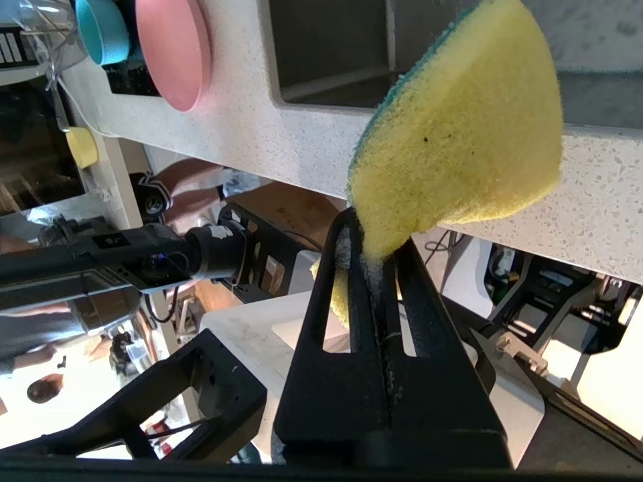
Which one is more in the foreground, the spot at pixel (39,219) or the spot at pixel (239,156)?
1: the spot at pixel (239,156) 2: the spot at pixel (39,219)
1
Distance, the spot at pixel (204,239) to the spot at pixel (39,219)?
1: 0.992 metres 2: 1.590 metres 3: 0.618 metres
1
Compare the spot at pixel (130,181) with the spot at pixel (204,239): which one is closer to the camera?
1: the spot at pixel (204,239) 2: the spot at pixel (130,181)
1
the depth at the spot at pixel (143,210)?
1: 1.312 metres 2: 2.623 metres 3: 5.246 metres
1
What distance separates the spot at pixel (180,262) from the camera?
1: 0.343 metres 2: 0.670 metres
2
Tell me the distance from the viewpoint to the spot at pixel (278,249).
1: 0.392 metres 2: 0.230 metres 3: 0.670 metres
3
Find the real distance, not the image one, between the spot at pixel (130,181) and the spot at pixel (143,210).
1: 0.194 metres 2: 0.051 metres 3: 0.378 metres 4: 0.100 metres
4
